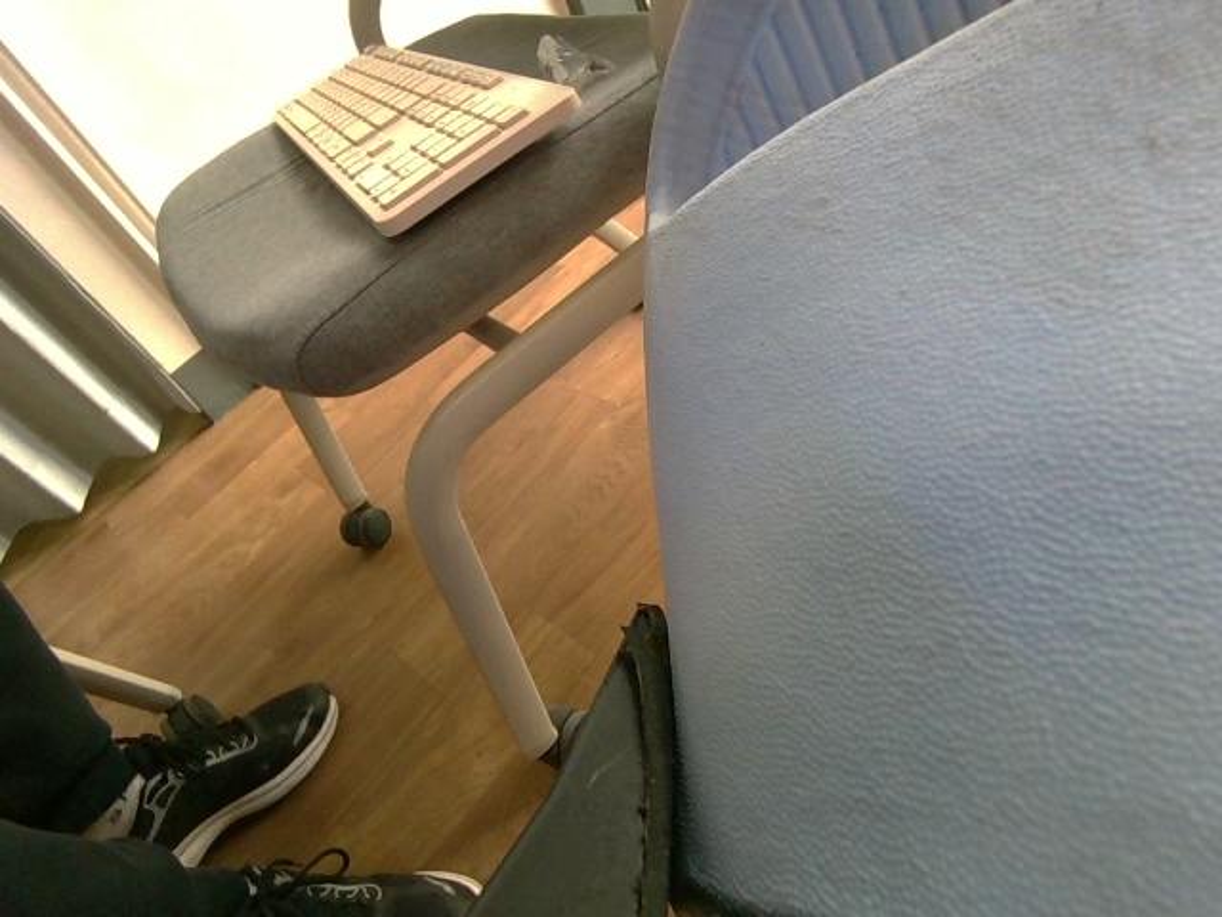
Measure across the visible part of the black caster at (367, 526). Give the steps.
True size ~ 5.7 cm
Opposite edges: (340, 526), (390, 526)
Apparent size = 390 - 340 = 50 px
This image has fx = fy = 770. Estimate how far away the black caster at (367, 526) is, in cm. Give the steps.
Depth = focal length * true size / apparent size = 770 * 5.7 / 50 = 87.8 cm
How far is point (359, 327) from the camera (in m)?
0.411
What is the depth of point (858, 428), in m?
0.064
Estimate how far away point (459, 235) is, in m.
0.410
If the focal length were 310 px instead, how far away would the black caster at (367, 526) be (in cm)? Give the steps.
Depth = focal length * true size / apparent size = 310 * 5.7 / 50 = 35.3 cm
